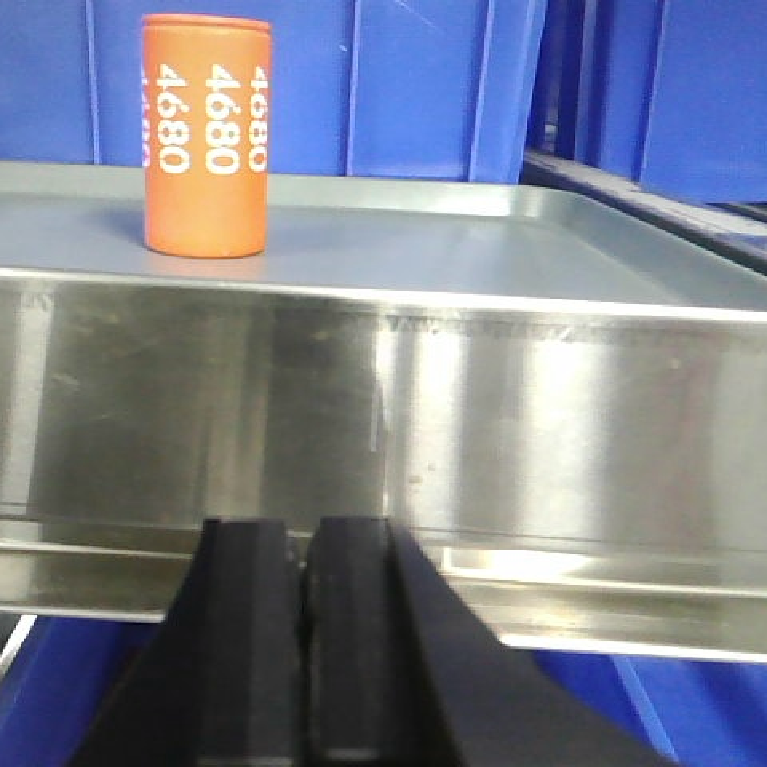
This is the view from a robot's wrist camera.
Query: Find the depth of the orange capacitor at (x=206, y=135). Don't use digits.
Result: Eleven inches.
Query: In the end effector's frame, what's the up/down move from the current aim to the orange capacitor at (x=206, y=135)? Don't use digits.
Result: Up two inches.
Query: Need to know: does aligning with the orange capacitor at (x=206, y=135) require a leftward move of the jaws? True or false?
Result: True.
